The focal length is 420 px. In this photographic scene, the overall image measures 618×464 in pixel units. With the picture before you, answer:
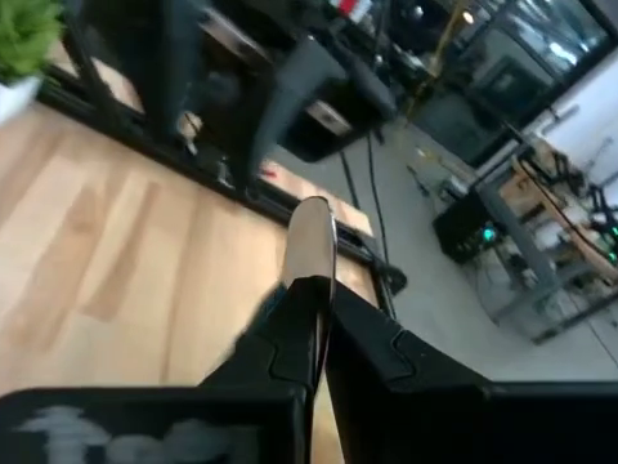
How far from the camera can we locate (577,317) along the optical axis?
3570 mm

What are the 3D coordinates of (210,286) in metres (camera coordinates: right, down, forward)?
(-0.120, 0.066, 0.503)

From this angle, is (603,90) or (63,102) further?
(603,90)

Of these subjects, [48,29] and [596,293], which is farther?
[596,293]

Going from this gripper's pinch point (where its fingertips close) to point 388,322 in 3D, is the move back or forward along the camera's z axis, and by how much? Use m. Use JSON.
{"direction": "back", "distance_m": 0.029}

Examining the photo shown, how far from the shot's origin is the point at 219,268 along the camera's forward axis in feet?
1.75

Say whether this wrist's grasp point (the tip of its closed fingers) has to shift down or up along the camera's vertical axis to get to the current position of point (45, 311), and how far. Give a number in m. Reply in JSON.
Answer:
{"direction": "down", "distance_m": 0.052}

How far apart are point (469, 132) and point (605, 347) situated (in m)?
2.73

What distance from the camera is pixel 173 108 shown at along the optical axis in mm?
140

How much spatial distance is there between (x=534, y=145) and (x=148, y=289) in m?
4.60

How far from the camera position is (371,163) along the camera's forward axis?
4029 millimetres

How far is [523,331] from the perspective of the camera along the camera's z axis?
3.62 metres

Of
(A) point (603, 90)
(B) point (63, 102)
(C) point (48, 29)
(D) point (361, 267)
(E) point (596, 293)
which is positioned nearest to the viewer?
(C) point (48, 29)

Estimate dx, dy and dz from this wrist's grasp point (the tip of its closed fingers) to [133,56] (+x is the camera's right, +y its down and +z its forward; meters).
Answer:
(-0.067, -0.081, 0.036)

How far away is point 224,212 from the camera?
617 millimetres

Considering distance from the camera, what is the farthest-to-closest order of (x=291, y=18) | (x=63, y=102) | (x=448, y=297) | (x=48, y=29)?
(x=448, y=297) > (x=63, y=102) > (x=48, y=29) > (x=291, y=18)

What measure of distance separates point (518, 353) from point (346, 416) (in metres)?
3.64

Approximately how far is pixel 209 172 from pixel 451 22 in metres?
4.63

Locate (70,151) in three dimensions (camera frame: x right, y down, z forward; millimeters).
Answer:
(-294, -99, 496)

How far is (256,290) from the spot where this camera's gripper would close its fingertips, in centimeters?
45.1

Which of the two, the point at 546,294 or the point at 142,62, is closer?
the point at 142,62

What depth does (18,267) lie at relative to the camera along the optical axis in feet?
1.19

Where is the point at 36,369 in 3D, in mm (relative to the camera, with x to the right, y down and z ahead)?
(-219, 110, 322)

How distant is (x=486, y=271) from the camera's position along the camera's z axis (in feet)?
12.44

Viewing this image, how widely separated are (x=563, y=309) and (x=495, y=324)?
30.03 inches

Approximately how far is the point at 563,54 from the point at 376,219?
2.91 m

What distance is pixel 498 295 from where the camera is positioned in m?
3.62
